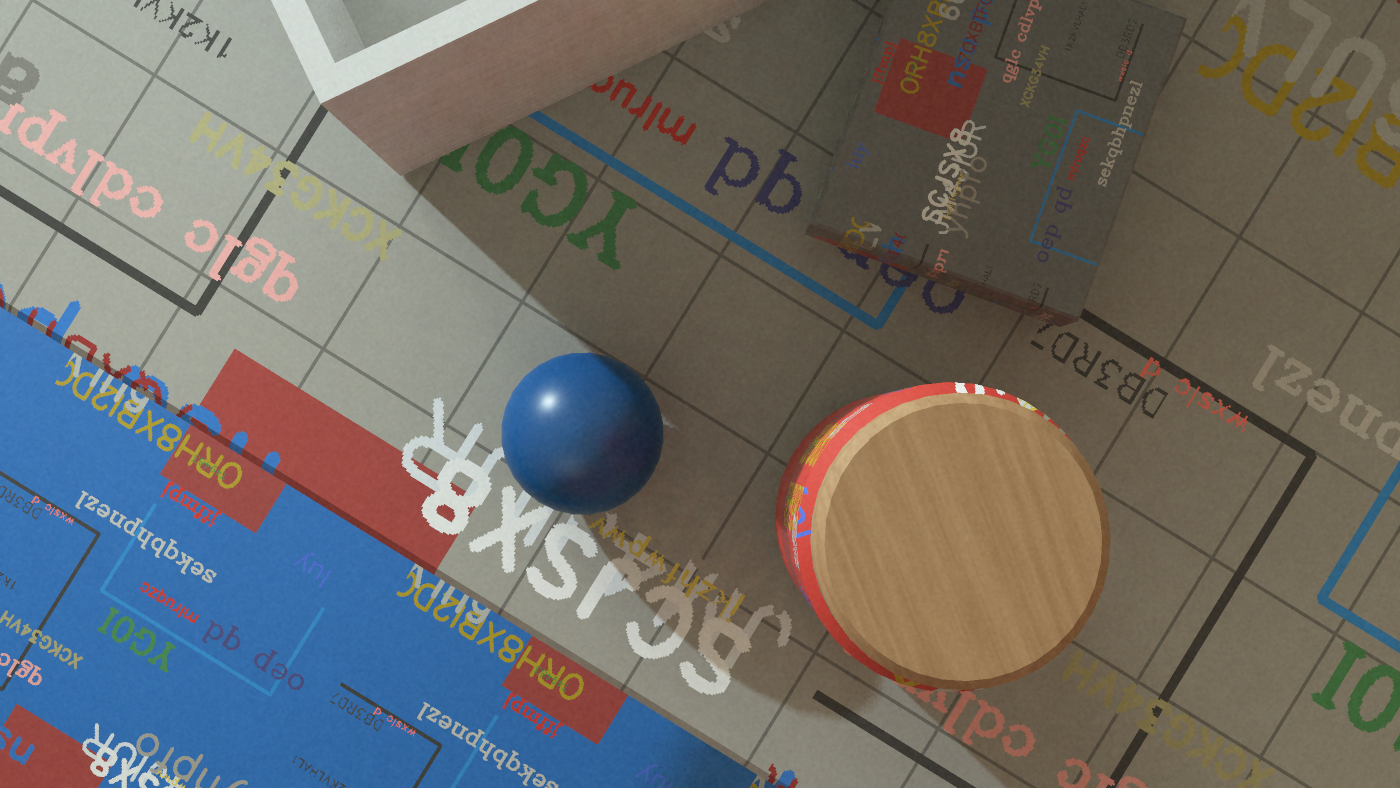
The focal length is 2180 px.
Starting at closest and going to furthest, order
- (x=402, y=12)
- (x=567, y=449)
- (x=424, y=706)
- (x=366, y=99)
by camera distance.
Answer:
(x=366, y=99)
(x=567, y=449)
(x=402, y=12)
(x=424, y=706)

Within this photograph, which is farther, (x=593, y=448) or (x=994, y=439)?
(x=593, y=448)

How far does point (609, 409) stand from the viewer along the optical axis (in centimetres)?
51.6

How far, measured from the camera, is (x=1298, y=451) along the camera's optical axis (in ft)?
1.819

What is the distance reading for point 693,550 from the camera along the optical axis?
1.816ft

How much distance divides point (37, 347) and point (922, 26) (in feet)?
2.547

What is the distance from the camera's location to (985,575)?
1.375 ft

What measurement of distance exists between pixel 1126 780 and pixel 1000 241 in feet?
0.466

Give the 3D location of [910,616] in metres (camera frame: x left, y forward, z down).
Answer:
(-0.041, 0.419, 0.043)

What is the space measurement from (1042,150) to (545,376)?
0.433 feet

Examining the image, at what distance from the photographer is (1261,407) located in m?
0.555

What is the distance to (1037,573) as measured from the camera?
16.51 inches

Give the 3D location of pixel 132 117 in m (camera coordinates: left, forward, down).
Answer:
(0.145, 0.555, -0.071)

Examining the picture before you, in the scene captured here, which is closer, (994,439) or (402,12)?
(994,439)

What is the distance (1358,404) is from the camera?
1.820ft

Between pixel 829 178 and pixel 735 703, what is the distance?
0.135 meters

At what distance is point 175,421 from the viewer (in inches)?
46.48
